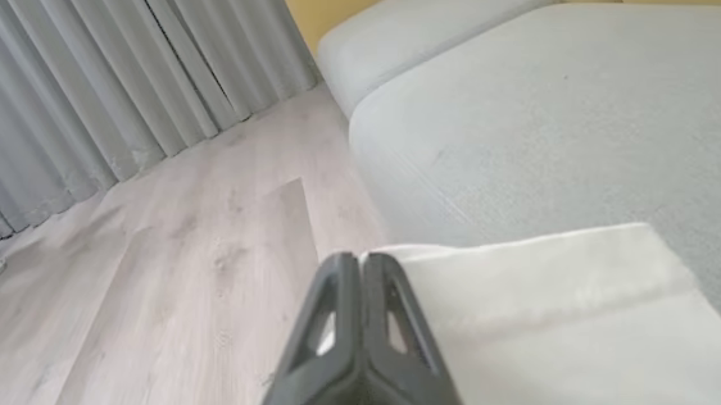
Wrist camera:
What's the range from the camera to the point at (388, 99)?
approx. 121.5 cm
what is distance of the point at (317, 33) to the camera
approx. 258.0 cm
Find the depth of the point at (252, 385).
approx. 120.3 cm
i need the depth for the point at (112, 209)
approx. 292.0 cm
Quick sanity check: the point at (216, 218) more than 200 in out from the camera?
no
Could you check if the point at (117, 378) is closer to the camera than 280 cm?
yes
